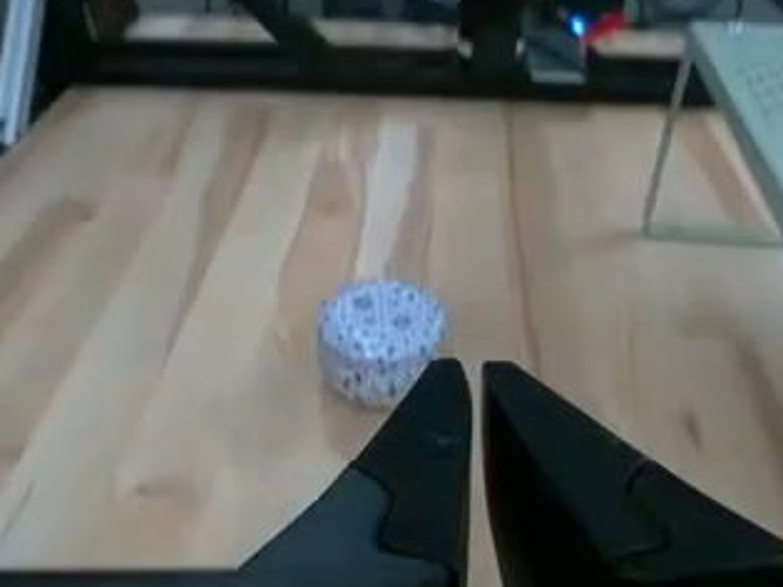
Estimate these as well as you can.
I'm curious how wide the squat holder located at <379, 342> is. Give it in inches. 2.2
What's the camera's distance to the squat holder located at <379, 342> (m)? 0.364
